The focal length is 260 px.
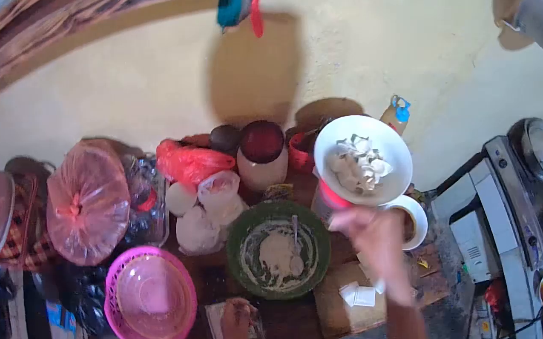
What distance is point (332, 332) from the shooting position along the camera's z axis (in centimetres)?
55.3

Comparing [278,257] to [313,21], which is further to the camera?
[278,257]

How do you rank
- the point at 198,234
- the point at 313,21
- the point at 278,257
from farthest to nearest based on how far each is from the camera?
the point at 278,257 → the point at 198,234 → the point at 313,21

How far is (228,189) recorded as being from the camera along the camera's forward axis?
2.037 ft

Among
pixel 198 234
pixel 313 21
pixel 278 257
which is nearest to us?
pixel 313 21

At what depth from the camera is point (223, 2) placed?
38.4 centimetres

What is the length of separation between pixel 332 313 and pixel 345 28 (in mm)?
660

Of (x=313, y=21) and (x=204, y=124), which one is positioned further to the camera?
(x=204, y=124)

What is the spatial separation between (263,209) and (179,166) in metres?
0.24

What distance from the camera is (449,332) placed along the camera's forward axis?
117.9 cm

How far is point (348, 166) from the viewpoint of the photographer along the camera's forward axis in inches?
19.32

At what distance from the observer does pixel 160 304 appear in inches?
22.60

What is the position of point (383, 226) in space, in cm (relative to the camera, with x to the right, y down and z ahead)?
(13.8, 7.0, 29.9)

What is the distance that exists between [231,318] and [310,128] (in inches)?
21.29

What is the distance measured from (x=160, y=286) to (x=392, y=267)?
0.56 meters

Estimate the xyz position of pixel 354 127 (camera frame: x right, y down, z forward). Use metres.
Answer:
(0.168, -0.087, 0.512)

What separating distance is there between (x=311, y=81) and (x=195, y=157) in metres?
0.33

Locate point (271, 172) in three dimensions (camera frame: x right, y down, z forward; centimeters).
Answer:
(0.0, 0.9, 66.5)

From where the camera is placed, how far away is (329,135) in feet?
1.61

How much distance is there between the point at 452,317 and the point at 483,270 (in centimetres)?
39.3

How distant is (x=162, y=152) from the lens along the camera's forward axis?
65.0 cm

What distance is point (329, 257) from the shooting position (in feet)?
2.00
